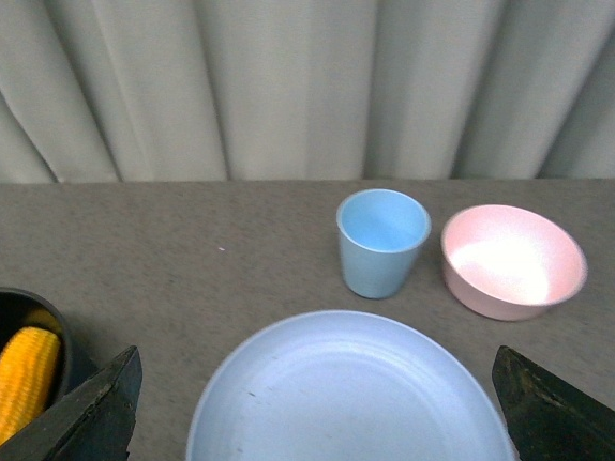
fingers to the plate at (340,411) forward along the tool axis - 15.6 centimeters
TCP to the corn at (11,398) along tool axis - 15.0 centimeters
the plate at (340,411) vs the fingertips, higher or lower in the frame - Lower
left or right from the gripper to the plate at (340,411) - Right
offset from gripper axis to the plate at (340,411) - 4.5 centimeters right, then 20.1 centimeters down
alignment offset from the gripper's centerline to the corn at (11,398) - 20.8 centimeters left, then 18.2 centimeters down
